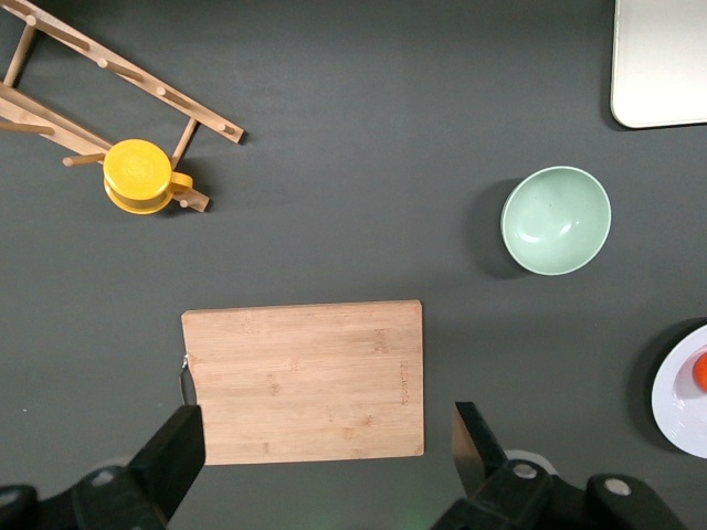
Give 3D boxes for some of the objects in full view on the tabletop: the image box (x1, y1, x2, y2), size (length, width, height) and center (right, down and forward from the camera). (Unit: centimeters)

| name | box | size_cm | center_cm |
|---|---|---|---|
| light green bowl | [502, 167, 611, 275] | [13.2, 12.5, 4.5] | [25.7, -5.8, 55.4] |

